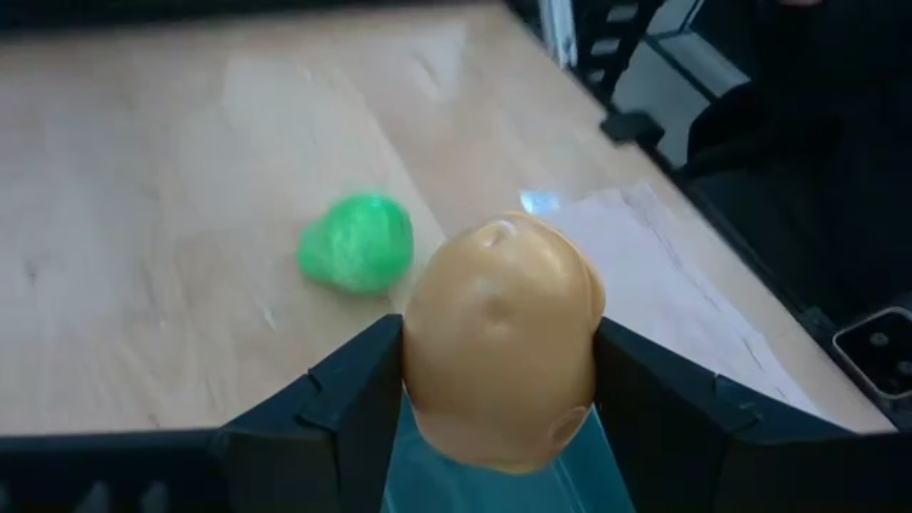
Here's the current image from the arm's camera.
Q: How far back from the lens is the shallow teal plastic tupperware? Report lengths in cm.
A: 20.1 cm
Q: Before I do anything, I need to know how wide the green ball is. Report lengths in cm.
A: 5.8 cm
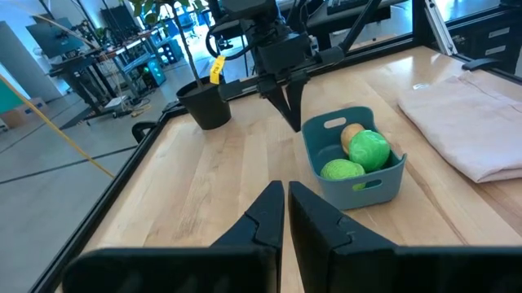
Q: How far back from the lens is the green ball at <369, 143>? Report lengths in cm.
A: 32.8 cm
